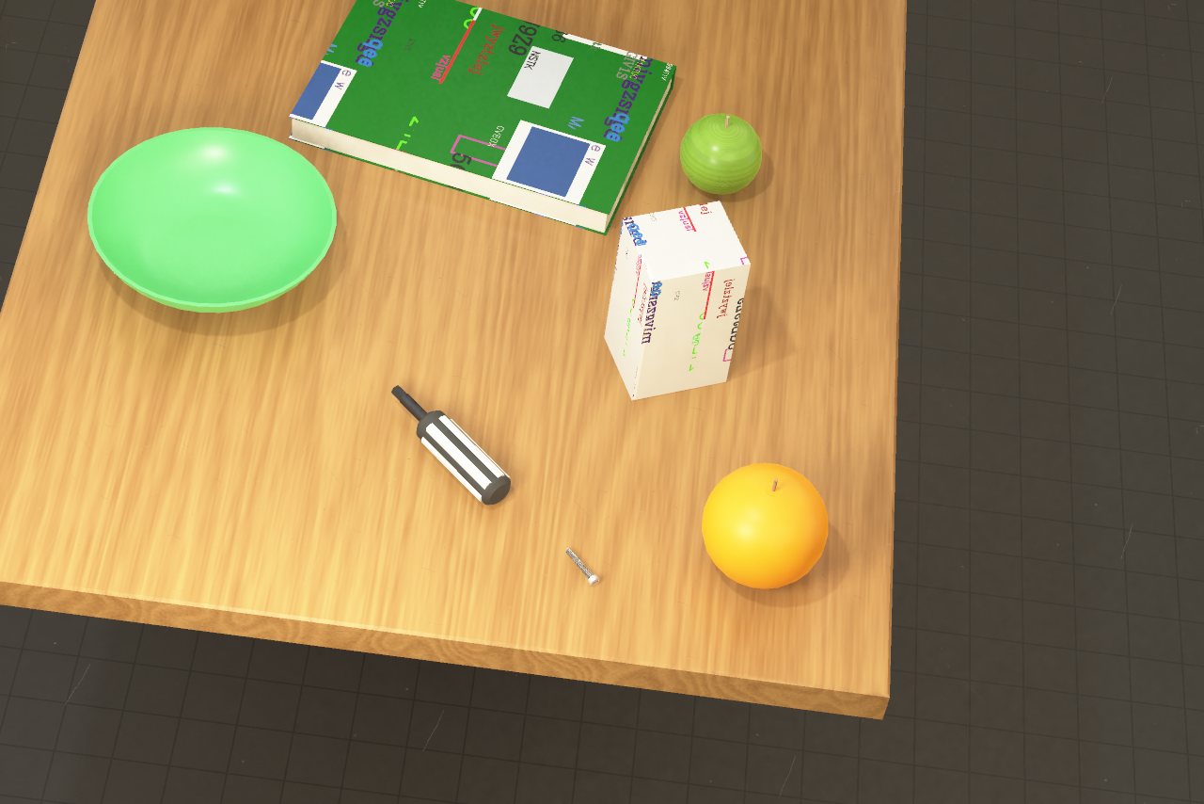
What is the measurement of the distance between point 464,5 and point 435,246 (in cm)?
23.4

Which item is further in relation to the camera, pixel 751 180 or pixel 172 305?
pixel 751 180

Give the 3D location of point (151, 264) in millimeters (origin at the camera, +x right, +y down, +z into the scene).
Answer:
(-317, -97, 1966)

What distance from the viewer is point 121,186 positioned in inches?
77.91

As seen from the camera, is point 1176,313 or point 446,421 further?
point 1176,313

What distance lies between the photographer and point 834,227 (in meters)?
2.06

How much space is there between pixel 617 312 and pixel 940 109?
132.2 cm

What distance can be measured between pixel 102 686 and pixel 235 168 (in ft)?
2.37

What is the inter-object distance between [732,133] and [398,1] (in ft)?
0.96

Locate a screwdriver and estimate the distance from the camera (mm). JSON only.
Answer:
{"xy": [458, 452], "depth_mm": 1861}

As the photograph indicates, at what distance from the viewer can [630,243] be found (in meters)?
1.87

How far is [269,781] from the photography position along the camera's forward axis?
8.249ft

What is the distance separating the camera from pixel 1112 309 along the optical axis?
299.6 centimetres

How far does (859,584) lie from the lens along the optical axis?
1.85 meters

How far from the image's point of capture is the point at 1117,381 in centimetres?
292.9

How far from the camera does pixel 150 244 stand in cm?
197.8

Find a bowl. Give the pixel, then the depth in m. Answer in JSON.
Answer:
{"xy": [212, 218], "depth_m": 2.001}

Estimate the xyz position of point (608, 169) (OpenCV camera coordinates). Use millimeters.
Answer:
(4, -170, 2046)

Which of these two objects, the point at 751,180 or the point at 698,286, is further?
the point at 751,180
